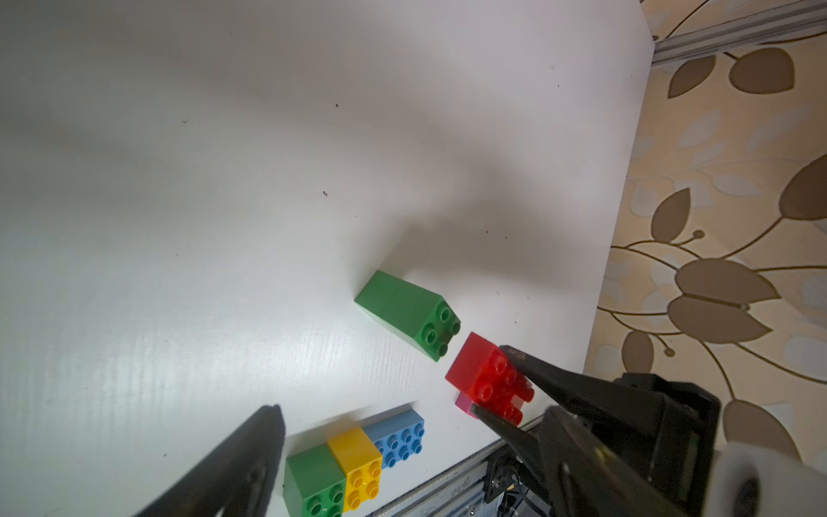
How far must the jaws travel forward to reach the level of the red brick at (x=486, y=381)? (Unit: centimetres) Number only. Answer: 6.6
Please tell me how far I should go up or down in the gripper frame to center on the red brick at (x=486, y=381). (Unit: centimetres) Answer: down by 5.7
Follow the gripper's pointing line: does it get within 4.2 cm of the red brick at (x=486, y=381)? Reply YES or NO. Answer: NO
